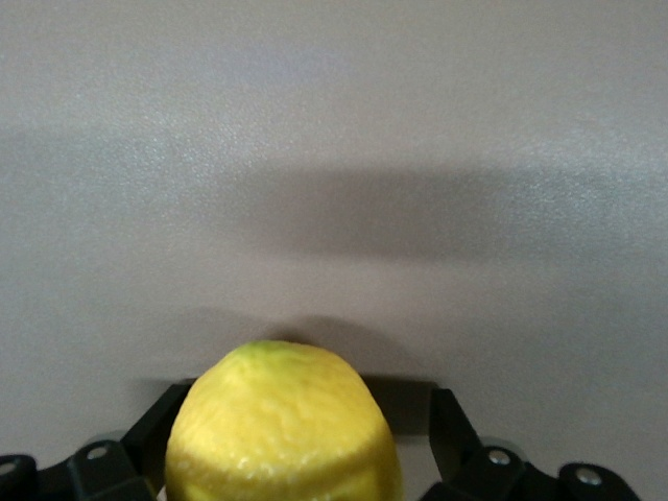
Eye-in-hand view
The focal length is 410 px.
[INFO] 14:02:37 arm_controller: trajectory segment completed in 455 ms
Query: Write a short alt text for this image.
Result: A lemon between black gripper fingers over a plain grey surface.
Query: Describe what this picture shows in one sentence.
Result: A yellow lemon sits at the bottom of the view between the black jaws of a gripper, in front of a plain grey surface.
Query: the depth at the yellow lemon at pixel (283, 438)?
Result: Maybe 4.0 inches.
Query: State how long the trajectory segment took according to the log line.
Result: 455 ms
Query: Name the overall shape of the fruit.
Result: Rounded, like an oval
